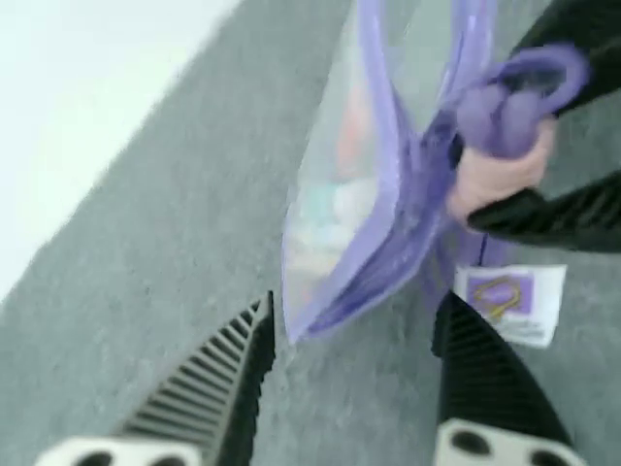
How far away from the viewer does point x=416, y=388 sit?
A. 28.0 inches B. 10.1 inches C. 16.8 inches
B.
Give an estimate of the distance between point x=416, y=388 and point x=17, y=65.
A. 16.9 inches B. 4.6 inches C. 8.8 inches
A.
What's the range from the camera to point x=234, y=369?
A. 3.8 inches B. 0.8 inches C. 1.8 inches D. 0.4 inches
A.
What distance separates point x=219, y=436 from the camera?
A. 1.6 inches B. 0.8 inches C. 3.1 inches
C.
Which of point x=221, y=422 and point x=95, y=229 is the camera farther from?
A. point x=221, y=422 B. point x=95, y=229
B.
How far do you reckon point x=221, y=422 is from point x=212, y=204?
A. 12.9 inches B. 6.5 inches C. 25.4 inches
A.
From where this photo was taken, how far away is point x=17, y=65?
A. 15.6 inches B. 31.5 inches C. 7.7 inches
A.
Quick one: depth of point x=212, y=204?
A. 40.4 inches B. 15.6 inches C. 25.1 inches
B.
